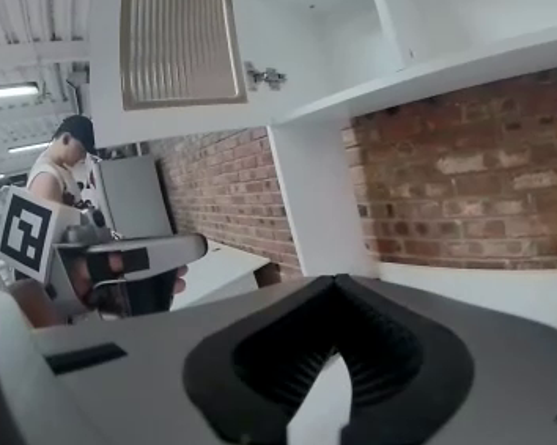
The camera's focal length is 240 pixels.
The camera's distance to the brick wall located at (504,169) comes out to 377 millimetres.
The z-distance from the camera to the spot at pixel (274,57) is 429 millimetres.
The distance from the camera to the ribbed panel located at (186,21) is 321 millimetres.
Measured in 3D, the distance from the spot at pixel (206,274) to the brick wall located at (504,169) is 1241 millimetres.
